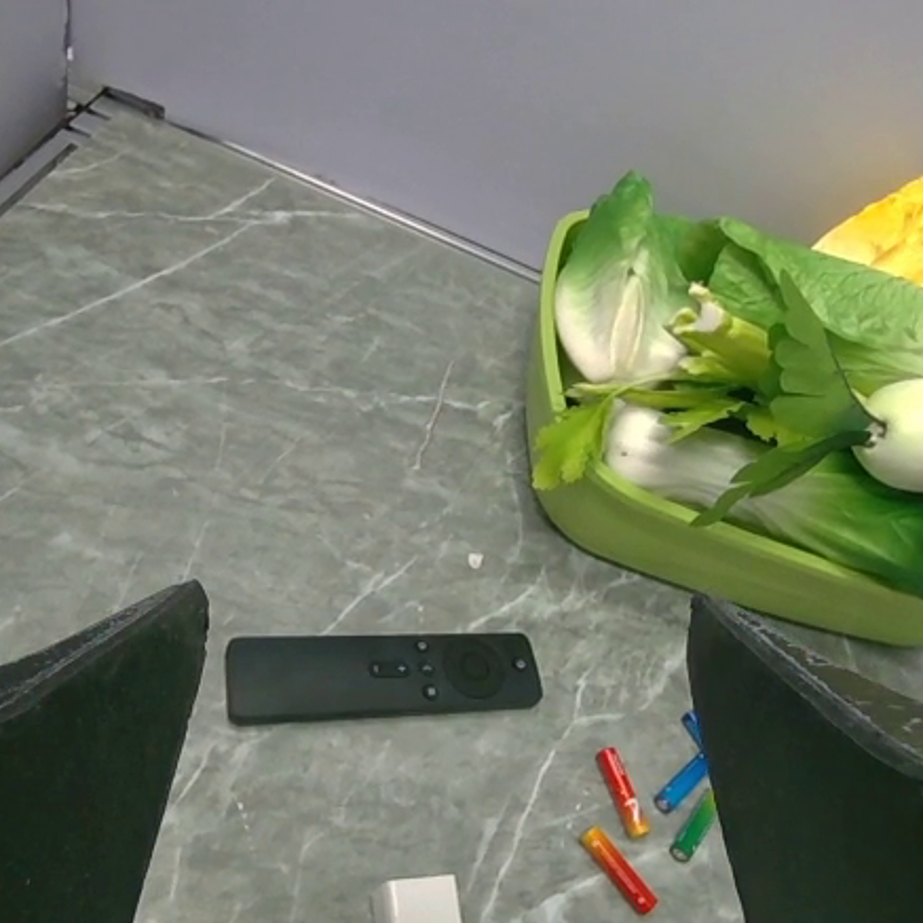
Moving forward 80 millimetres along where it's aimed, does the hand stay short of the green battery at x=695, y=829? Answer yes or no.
no
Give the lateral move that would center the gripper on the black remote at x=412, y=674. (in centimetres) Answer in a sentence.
The lateral move that lines the hand up with the black remote at x=412, y=674 is 2.7 centimetres left.
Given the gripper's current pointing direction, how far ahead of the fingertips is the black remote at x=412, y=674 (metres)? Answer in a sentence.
Projected onto the approach axis, the distance from the fingertips to the black remote at x=412, y=674 comes to 0.107 metres.
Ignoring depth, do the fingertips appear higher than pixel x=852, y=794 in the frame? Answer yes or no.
Yes.
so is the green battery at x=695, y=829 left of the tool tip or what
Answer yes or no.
no
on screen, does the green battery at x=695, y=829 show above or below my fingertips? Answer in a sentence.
The green battery at x=695, y=829 appears below the fingertips in the picture.
